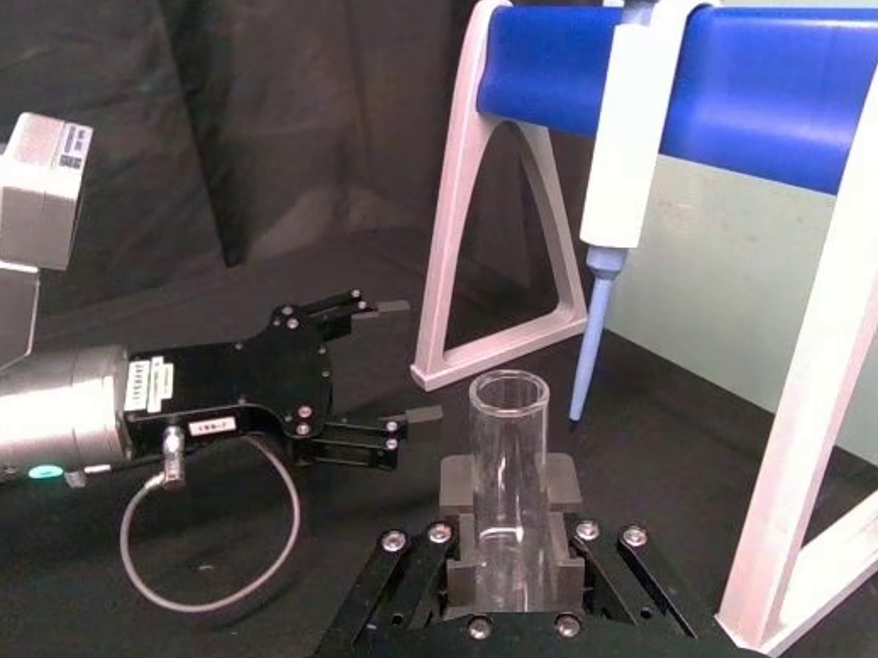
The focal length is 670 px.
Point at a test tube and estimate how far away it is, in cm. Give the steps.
Location: (509, 499)
Edges: (474, 491), (547, 490)
Size in pixels = √((547 - 474)² + (491 - 490)²) = 73 px
Real size ≈ 1.6 cm
Distance = focal length · real size / size in pixels = 670 · 1.6 / 73 = 14.7 cm
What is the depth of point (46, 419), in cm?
29.1
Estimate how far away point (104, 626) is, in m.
0.335
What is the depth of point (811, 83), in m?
0.260
